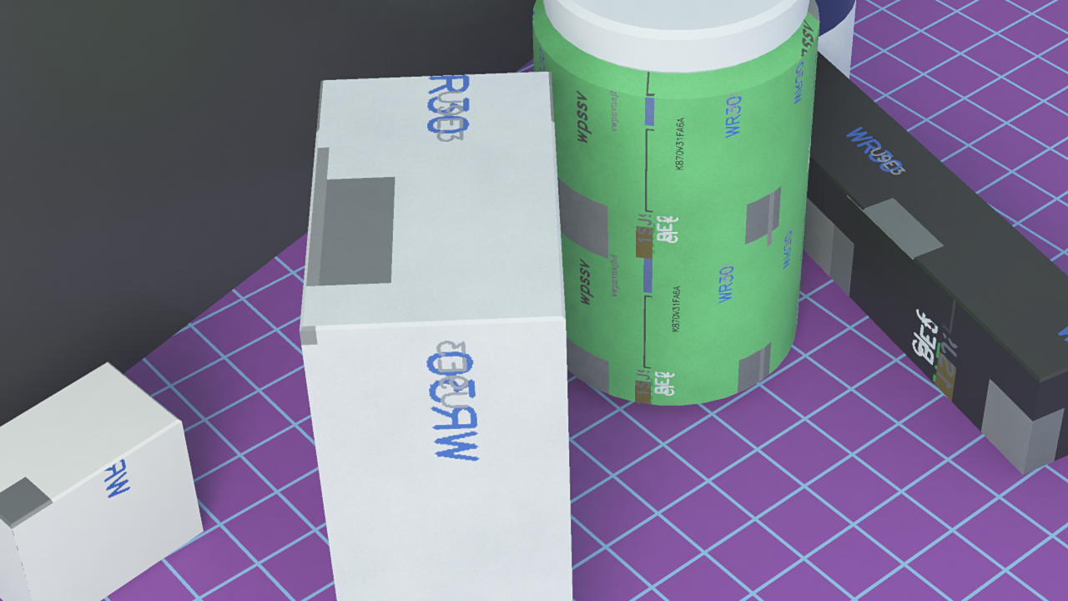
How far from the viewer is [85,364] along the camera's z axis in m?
0.690

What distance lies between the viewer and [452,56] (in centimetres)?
79.4

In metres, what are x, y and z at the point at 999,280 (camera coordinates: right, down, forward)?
(0.149, -0.006, 0.668)

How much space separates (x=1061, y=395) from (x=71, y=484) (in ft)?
0.987

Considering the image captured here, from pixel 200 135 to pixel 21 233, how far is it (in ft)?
0.254

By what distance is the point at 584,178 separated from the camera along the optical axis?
2.073 feet

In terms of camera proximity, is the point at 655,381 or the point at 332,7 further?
the point at 332,7

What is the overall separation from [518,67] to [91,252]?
0.228 meters

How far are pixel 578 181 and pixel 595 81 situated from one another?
4.0 centimetres

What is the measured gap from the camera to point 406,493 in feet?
1.738

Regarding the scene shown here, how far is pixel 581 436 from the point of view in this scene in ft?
2.230

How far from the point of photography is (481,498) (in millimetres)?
532

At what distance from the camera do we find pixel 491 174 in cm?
53.3

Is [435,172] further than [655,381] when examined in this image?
No

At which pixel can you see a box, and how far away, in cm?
(439,339), 49.5 cm

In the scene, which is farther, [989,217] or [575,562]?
[989,217]

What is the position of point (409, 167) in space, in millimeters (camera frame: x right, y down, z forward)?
(-32, -34, 537)

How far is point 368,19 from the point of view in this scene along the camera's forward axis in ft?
2.431
